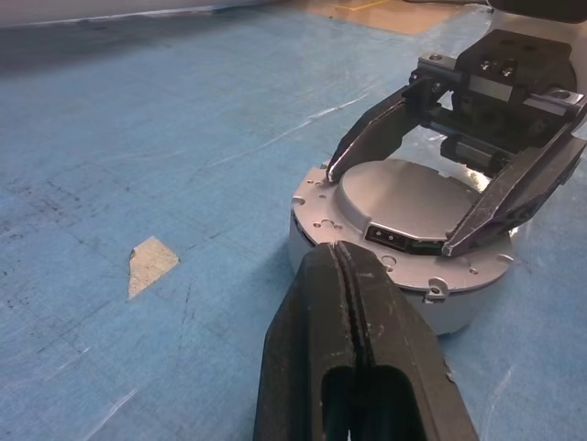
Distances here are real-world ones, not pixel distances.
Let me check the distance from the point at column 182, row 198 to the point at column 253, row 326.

approx 0.10m

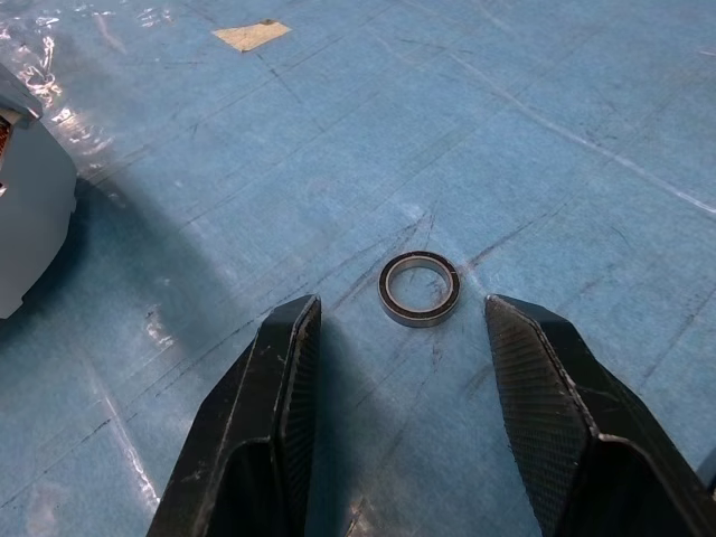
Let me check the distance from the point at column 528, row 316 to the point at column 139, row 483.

approx 0.09m

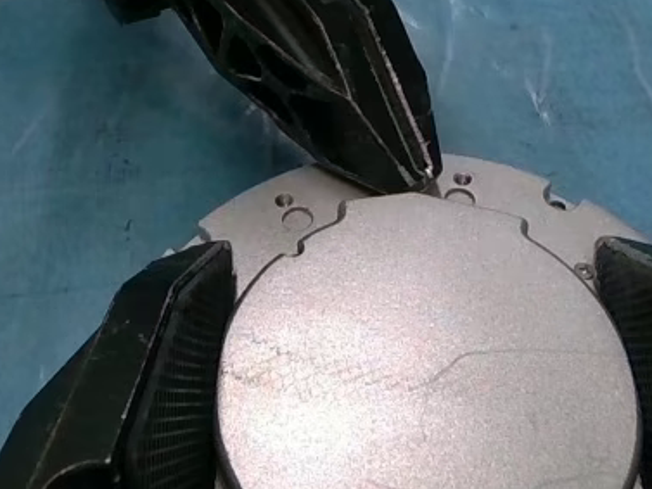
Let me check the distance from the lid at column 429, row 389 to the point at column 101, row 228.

approx 0.09m

